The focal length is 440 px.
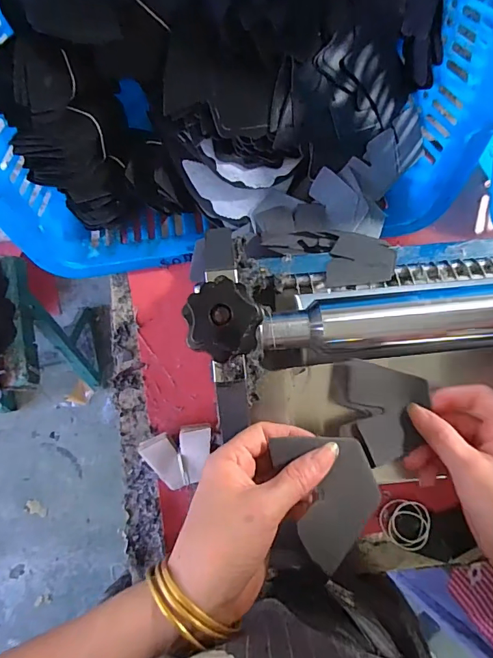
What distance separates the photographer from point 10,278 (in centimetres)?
79.8

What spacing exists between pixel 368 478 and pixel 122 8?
1.510 ft

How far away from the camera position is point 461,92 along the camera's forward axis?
460mm

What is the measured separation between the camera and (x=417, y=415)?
32.5 centimetres

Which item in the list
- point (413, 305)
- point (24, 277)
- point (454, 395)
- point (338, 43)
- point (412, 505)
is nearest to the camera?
point (454, 395)

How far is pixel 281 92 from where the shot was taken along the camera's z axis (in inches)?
17.70

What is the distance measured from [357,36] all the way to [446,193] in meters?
0.20

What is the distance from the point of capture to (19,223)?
1.552ft

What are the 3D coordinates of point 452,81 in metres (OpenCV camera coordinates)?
(0.218, -0.262, 0.468)

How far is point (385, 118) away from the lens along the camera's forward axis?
503 millimetres

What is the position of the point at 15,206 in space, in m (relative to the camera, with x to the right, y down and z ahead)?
(-0.244, -0.130, 0.461)

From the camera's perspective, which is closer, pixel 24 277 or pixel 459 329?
pixel 459 329

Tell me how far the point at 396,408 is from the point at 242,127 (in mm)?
322

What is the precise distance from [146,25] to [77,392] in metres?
1.03

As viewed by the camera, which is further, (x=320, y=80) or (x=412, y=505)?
(x=412, y=505)

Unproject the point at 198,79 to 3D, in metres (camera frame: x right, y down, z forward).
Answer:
(-0.049, -0.252, 0.441)

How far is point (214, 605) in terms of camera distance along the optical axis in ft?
0.78

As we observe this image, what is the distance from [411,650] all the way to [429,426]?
0.26m

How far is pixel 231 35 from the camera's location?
412 millimetres

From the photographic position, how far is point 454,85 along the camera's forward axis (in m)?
0.47

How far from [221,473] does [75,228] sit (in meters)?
0.41

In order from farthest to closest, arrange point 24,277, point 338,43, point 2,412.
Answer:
point 2,412, point 24,277, point 338,43

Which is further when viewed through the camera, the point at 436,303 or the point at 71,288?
the point at 71,288
